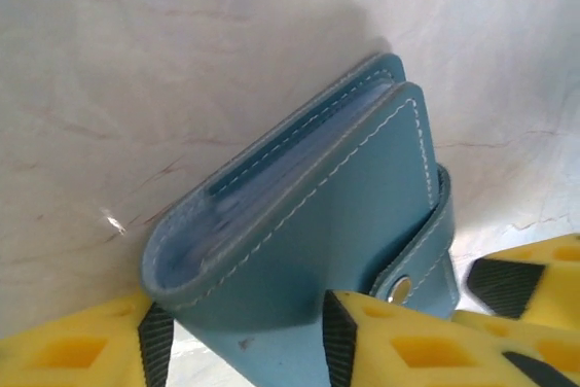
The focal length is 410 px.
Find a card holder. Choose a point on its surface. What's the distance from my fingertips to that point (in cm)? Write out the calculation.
Where the fingertips would meet: pixel (248, 311), depth: about 9.3 cm
Card holder: pixel (336, 203), depth: about 8.4 cm
Ahead = object depth - fingertip depth = 8.4 - 9.3 = -0.9 cm
Right of the fingertips: about 1.8 cm
Down from the fingertips: about -2.6 cm
Distance = sqrt(ahead^2 + right^2 + down^2) = sqrt((-0.9)^2 + 1.8^2 + (-2.6)^2) = 3.3 cm
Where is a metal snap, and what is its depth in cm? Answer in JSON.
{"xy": [400, 290], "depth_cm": 10.8}
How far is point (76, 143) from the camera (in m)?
0.073
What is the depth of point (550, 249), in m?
0.136
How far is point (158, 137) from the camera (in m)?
0.081
